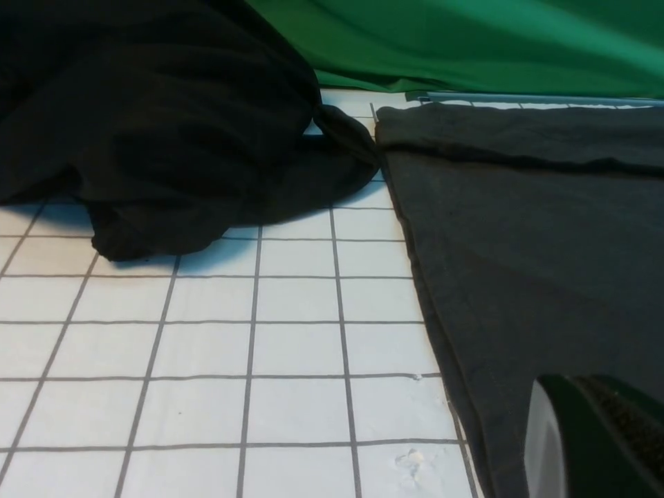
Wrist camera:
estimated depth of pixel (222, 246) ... 38.6 centimeters
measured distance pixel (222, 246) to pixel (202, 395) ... 12.2 centimeters
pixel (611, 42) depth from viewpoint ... 60.3 centimeters
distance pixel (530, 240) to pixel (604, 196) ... 8.1 centimeters
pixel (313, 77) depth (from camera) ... 50.8 centimeters
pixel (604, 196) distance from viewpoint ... 44.4 centimeters
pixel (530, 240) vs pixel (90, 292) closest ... pixel (90, 292)
